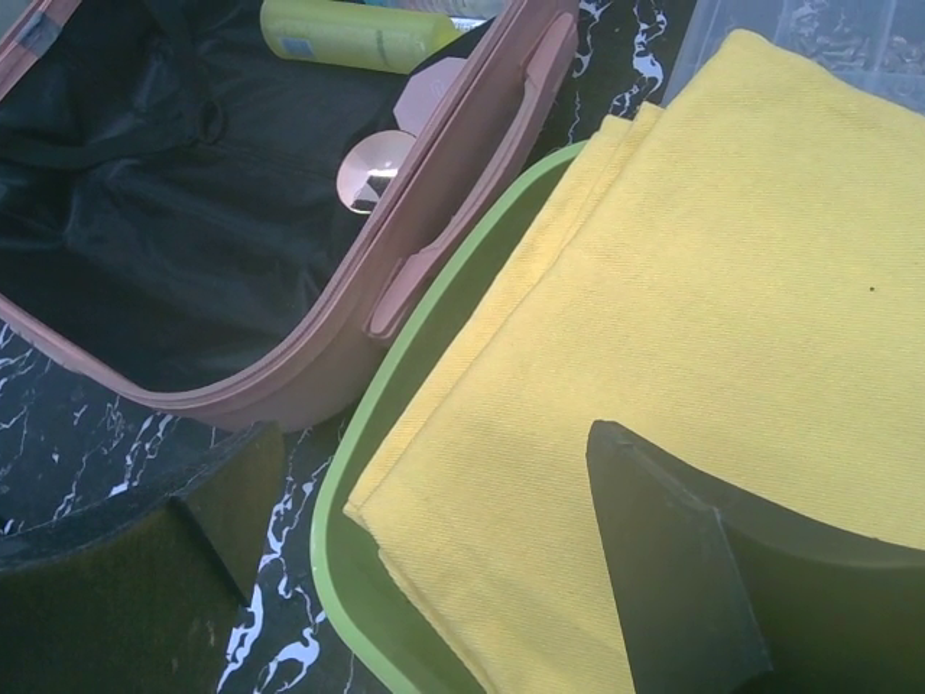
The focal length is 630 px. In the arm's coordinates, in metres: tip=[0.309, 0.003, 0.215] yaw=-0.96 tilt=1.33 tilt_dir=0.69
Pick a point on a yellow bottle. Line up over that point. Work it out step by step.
Yellow bottle: at (349, 35)
Spot straight below the gripper: (512, 507)
Error right in the image ≈ -0.106 m
Error up in the image ≈ 0.348 m
Image right, in the arm's axes = (cos(yaw), sin(yaw)) = (cos(-0.96), sin(-0.96)) = (0.574, -0.819)
Image up, in the arm's axes = (-sin(yaw), cos(yaw)) = (0.819, 0.574)
Move = error right × image right + error up × image up = -0.106 × (0.574, -0.819) + 0.348 × (0.819, 0.574) = (0.224, 0.287) m
Goal = tip + move = (0.309, 0.003) + (0.224, 0.287) = (0.533, 0.290) m
Length of the move = √(0.224² + 0.287²) = 0.364 m
Lined up before the move (within 0.02 m)? 0.364 ≥ 0.02, so no
